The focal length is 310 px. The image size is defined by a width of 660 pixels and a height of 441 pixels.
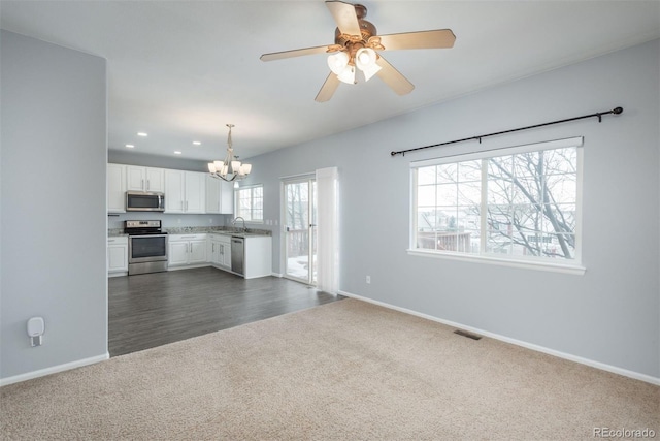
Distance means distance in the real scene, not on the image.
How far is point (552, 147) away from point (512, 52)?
37.7 inches

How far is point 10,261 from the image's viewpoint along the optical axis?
2324 millimetres

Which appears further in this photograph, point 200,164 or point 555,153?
point 200,164

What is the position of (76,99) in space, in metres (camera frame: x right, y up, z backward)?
(-2.14, 1.02, -2.58)

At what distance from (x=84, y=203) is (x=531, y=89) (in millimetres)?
4258

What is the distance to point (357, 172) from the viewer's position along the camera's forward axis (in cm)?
474

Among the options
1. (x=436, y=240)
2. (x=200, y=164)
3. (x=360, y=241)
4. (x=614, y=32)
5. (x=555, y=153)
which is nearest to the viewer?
(x=614, y=32)

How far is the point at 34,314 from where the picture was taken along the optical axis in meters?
2.41

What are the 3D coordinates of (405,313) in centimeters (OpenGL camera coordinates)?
(100, -123, -404)

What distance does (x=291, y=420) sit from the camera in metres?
1.95

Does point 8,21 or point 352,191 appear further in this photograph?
point 352,191

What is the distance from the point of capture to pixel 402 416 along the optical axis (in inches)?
78.5

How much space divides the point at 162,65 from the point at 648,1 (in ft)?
12.2

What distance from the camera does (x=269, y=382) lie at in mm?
2387

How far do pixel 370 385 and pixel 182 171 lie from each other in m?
6.74

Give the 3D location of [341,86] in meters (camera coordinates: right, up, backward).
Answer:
(0.13, 1.43, -3.25)

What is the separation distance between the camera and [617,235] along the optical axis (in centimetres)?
254

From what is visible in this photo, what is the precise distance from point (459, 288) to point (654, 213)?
176 centimetres

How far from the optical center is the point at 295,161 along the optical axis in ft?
19.6

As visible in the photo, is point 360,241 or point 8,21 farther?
point 360,241

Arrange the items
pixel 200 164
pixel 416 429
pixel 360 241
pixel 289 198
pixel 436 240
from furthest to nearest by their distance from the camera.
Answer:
pixel 200 164 > pixel 289 198 > pixel 360 241 > pixel 436 240 > pixel 416 429

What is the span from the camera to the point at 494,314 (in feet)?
10.7

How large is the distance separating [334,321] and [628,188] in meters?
3.08
